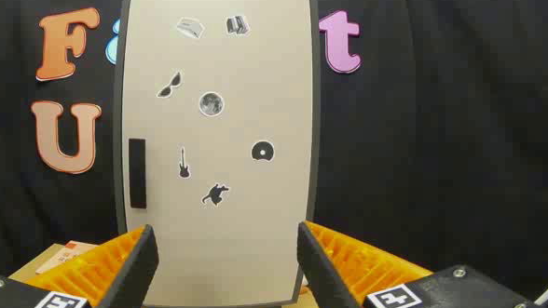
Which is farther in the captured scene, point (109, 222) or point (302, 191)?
point (109, 222)

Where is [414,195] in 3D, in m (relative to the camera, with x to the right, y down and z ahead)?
(0.601, 0.225, 1.205)

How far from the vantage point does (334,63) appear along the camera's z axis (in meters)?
1.156

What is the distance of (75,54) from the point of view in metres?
0.916

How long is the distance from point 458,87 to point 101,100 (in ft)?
4.393

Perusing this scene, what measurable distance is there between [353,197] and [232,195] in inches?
31.38

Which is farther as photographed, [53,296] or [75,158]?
[75,158]

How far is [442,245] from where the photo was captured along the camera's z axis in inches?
41.42

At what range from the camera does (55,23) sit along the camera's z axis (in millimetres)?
879

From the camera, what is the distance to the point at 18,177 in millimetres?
938

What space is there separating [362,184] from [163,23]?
1.030 meters

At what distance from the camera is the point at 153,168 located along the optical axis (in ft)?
1.692

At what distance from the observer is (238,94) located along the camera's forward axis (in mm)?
531

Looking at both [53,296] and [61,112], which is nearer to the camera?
[53,296]

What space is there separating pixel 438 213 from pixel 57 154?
150.6 centimetres

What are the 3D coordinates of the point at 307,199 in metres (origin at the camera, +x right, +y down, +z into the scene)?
(0.067, 0.105, 0.602)

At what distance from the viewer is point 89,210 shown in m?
1.013
